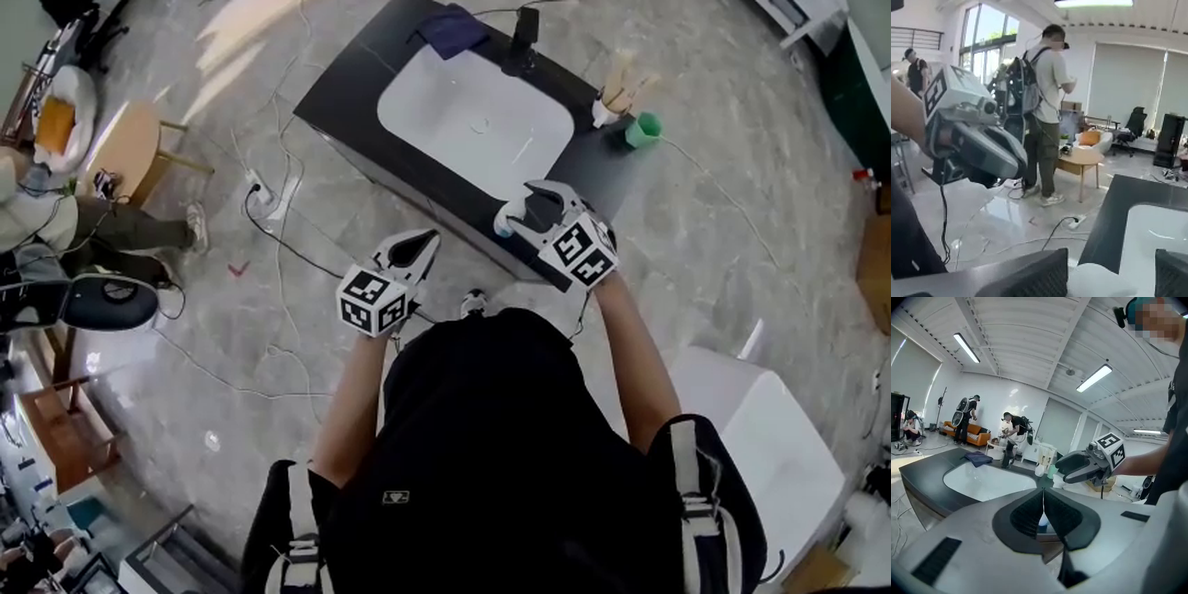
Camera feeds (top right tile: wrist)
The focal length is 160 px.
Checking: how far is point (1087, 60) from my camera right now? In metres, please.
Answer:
3.8 meters
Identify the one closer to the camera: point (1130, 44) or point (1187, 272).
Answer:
Point (1187, 272)
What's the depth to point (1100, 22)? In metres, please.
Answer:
3.3 meters
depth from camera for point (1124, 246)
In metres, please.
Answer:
0.3 meters
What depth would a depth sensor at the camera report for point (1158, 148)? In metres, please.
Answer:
2.7 meters
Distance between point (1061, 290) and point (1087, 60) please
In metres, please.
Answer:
4.5 meters
